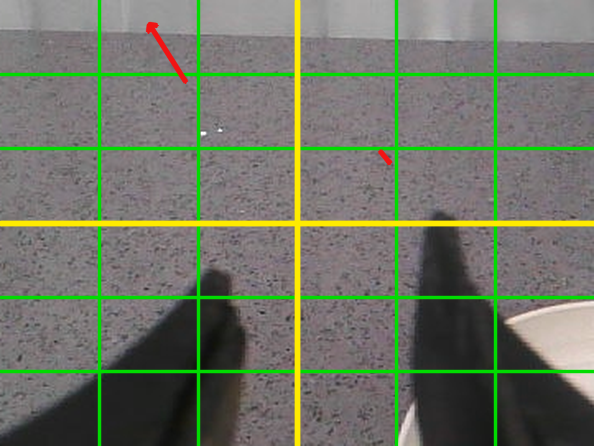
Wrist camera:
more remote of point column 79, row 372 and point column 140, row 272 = Point column 140, row 272.
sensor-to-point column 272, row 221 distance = 19.1in.
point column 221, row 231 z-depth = 18.8in.
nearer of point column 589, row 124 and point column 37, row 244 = Point column 37, row 244.
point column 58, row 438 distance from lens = 3.0in.
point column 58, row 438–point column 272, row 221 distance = 16.1in.
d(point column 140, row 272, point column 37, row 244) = 2.7in.
